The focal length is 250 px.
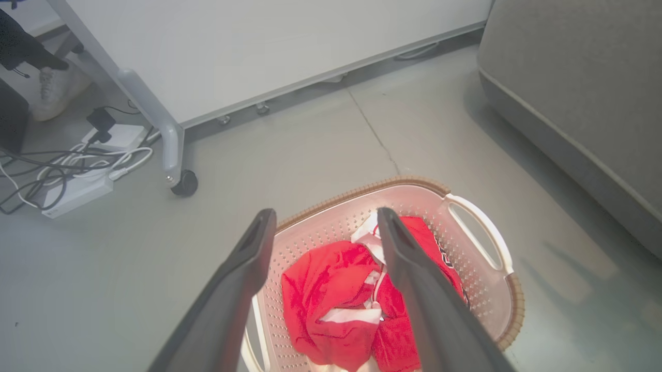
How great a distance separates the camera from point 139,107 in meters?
0.580

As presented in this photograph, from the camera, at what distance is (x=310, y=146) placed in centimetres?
62.5

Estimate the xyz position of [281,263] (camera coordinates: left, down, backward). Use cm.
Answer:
(6.9, 12.2, -36.8)

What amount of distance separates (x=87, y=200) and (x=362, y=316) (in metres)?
0.759

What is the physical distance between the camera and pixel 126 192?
642mm

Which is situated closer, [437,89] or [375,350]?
[375,350]

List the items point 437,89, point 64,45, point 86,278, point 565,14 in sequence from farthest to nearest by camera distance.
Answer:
point 64,45 → point 437,89 → point 86,278 → point 565,14

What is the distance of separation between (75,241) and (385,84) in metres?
0.878

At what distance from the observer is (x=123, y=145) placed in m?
0.733

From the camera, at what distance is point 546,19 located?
345 mm

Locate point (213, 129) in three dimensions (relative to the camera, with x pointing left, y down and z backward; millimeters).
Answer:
(330, -142, -730)

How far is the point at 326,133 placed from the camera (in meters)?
0.645

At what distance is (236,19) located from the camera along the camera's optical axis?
20.26 inches

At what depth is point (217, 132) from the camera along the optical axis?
72.0 cm

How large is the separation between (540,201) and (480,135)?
0.600 feet

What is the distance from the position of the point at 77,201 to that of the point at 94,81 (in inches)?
31.74

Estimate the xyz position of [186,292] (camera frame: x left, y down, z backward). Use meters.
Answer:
(0.262, 0.208, -0.462)

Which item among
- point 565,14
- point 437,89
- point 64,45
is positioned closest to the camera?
point 565,14

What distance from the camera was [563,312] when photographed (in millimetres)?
347

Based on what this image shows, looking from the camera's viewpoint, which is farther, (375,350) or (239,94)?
(239,94)

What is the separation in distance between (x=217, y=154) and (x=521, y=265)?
0.688 meters

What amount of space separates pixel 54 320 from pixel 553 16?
3.298ft

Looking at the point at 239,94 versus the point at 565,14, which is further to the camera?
the point at 239,94
